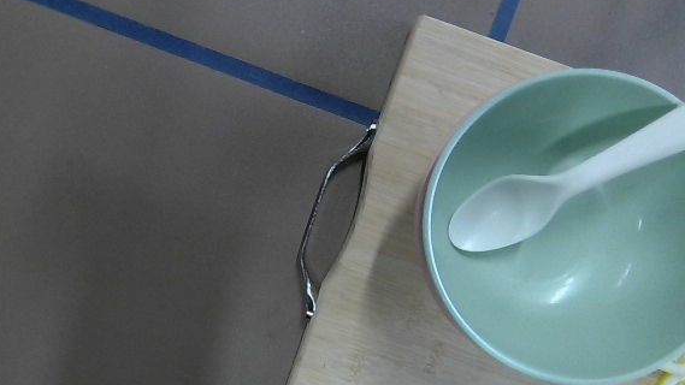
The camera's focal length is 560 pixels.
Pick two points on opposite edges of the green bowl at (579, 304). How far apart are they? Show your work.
Physical span: about 13.1 cm
Opposite edges: (551, 73), (551, 380)
Span in pixels = 380 - 73 = 307 px
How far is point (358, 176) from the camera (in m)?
0.316
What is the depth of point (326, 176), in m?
0.313
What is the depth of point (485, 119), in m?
0.245
